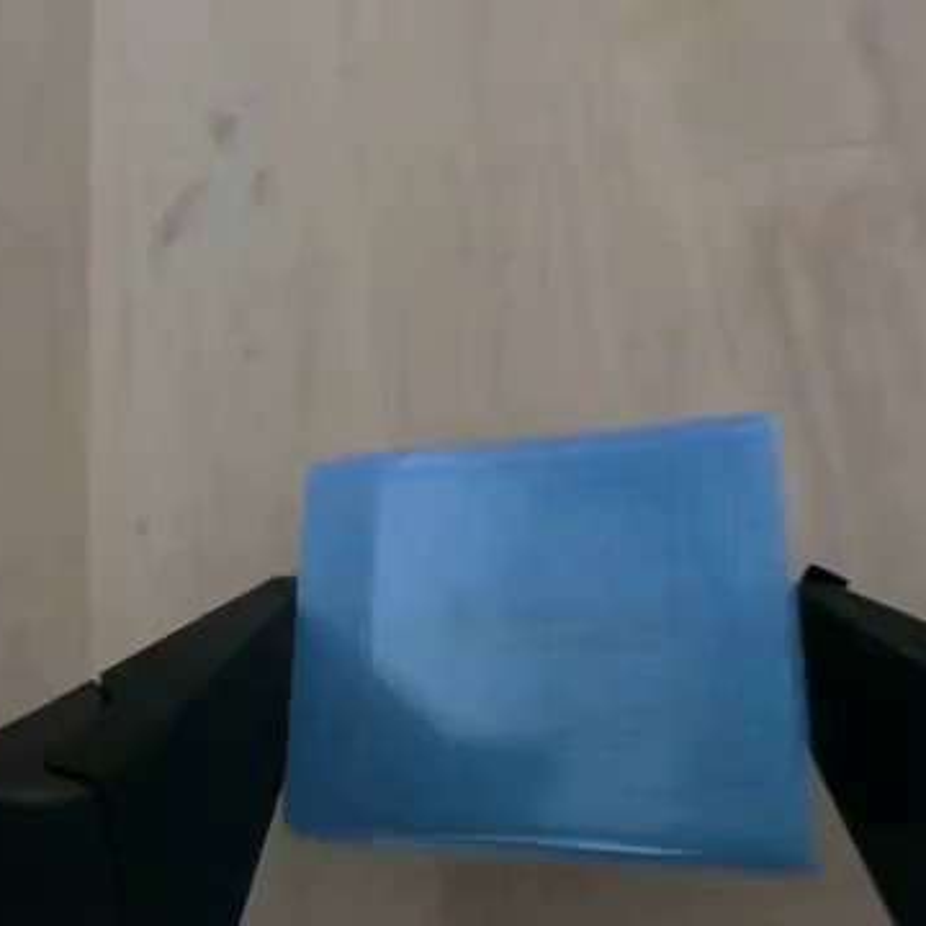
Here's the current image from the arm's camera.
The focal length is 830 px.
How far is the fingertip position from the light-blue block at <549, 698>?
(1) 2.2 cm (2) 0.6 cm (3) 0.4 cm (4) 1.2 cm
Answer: (1) 2.2 cm
